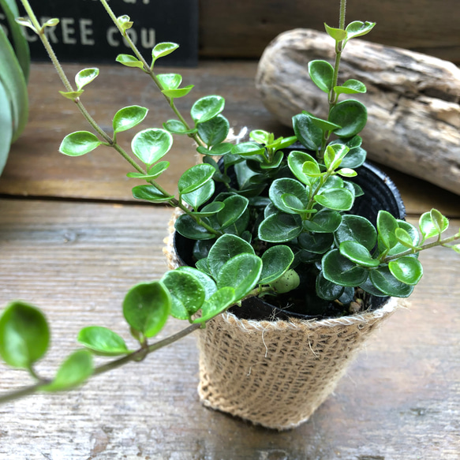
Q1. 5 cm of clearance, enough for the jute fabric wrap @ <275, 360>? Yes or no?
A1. No.

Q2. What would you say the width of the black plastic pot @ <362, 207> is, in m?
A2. Roughly 0.087 m.

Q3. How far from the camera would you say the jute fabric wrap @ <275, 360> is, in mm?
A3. Roughly 278 mm.

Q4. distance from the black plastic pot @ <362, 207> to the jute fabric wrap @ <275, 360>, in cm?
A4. Roughly 8.2 cm.

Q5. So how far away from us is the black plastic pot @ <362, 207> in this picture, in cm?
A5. Roughly 30.8 cm.

